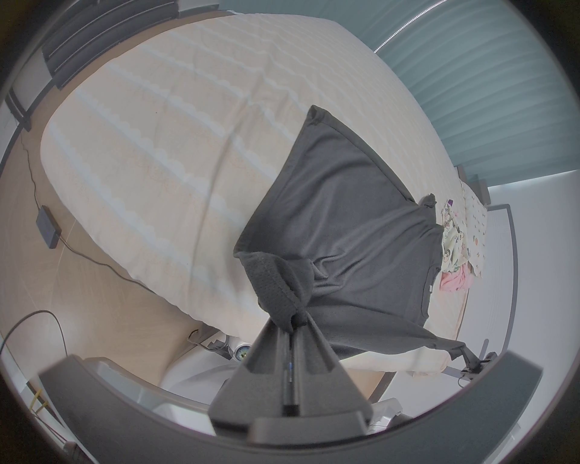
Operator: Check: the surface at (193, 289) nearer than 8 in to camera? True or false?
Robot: true
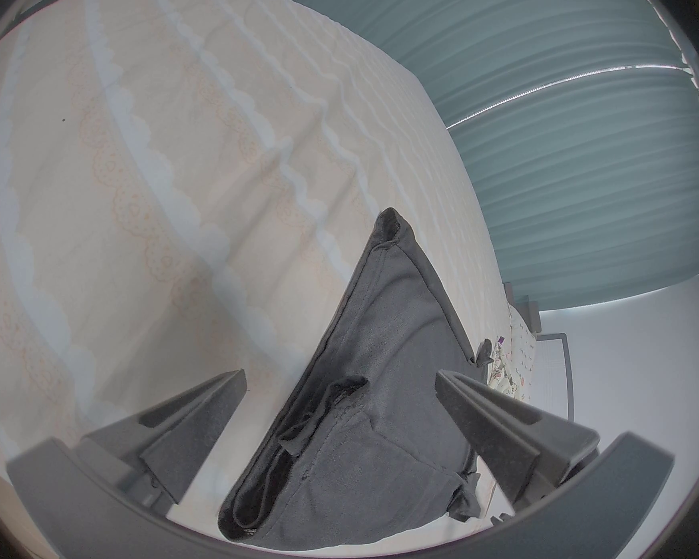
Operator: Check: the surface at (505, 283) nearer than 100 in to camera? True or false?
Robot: true
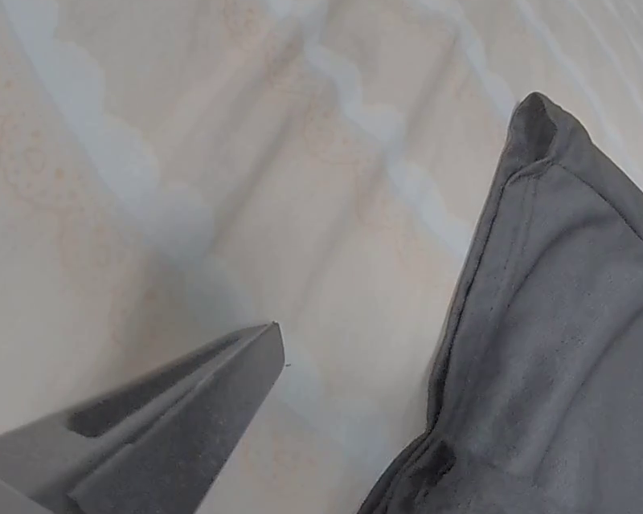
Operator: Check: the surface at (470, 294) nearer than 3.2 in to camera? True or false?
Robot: false
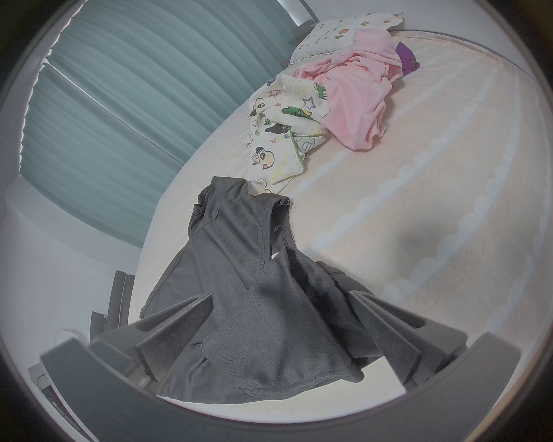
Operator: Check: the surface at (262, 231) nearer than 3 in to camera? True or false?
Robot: false
